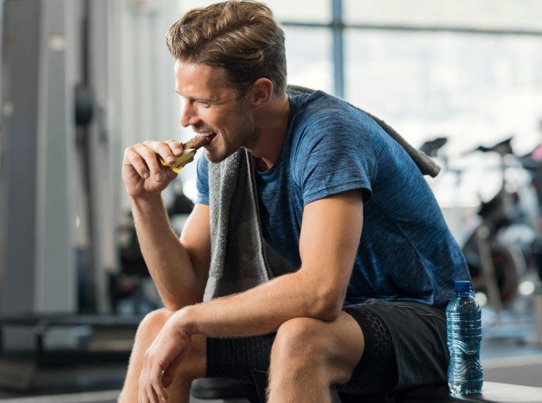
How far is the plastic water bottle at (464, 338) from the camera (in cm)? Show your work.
Edges: (462, 281), (465, 396)
Real size ≈ 22.5 cm
Apparent size = √((465 - 462)² + (396 - 281)²) = 115 px
Focal length ≈ 1300 px
Depth = focal length · real size / apparent size = 1300 · 22.5 / 115 = 254.3 cm
